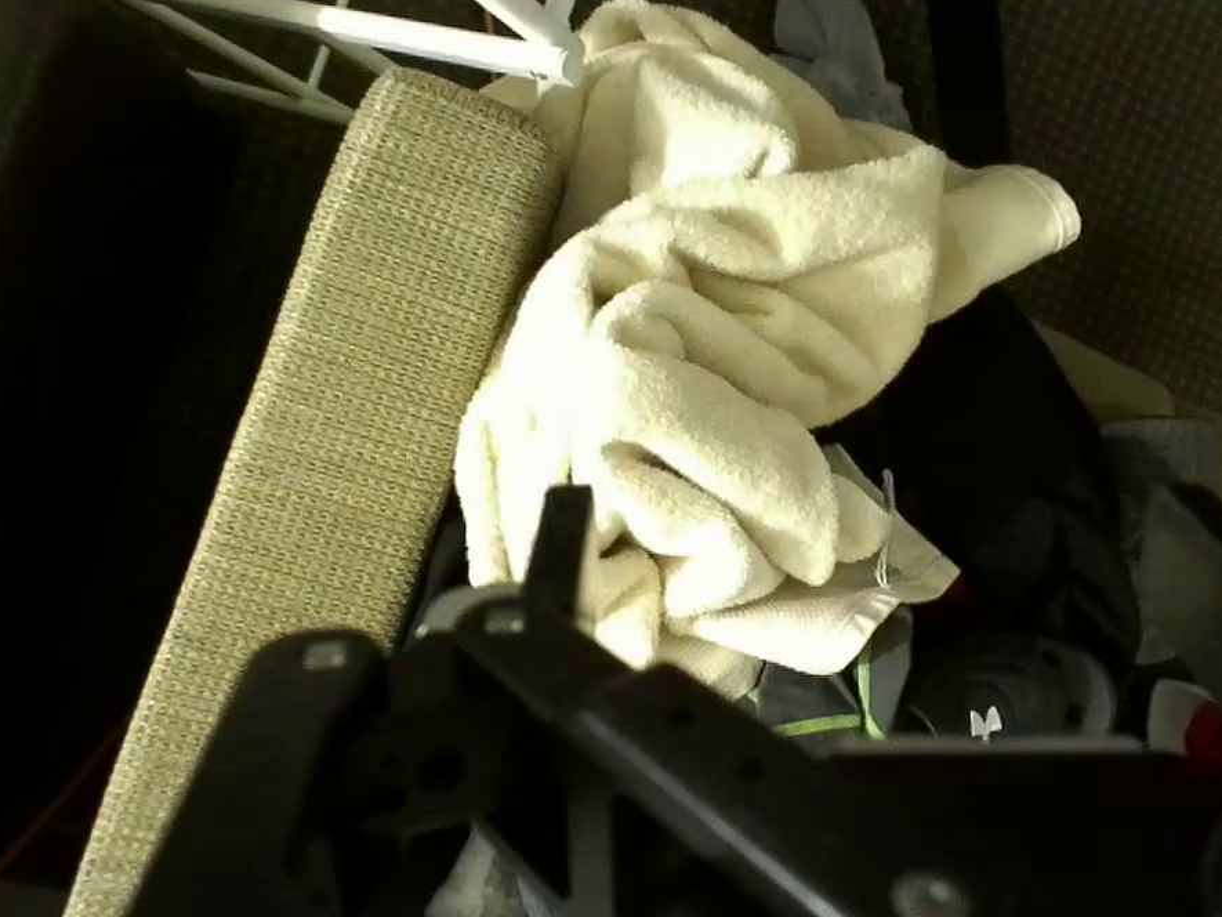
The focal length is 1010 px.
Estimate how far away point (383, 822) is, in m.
0.111
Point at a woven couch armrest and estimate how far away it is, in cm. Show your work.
Location: (334, 366)
Opposite edges: (217, 483), (421, 559)
Span in pixels = sqrt((421 - 217)^2 + (559 - 483)^2) = 218 px
Actual span: about 10.3 cm
Distance = focal length * actual span / span in pixels = 1010 * 10.3 / 218 = 47.7 cm
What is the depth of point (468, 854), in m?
0.652
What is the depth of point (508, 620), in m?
0.116
